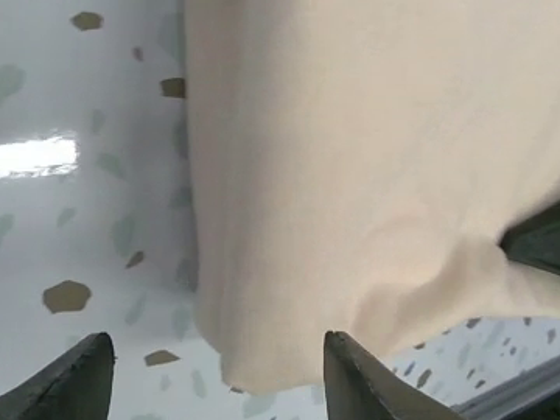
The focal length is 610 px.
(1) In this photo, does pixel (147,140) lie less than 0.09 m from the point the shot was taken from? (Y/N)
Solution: N
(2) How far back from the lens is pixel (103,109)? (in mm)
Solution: about 211 mm
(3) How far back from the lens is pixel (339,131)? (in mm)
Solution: about 190 mm
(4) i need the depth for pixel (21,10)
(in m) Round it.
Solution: about 0.18 m
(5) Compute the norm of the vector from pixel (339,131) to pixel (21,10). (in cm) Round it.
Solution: about 10 cm
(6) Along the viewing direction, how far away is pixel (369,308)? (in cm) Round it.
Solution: about 23 cm
